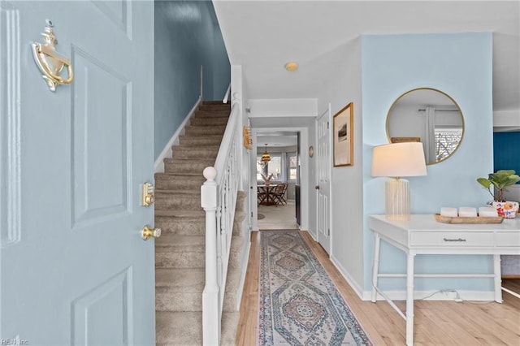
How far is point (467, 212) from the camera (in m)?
1.932
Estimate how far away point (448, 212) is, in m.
1.966
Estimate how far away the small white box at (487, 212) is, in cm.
193.1
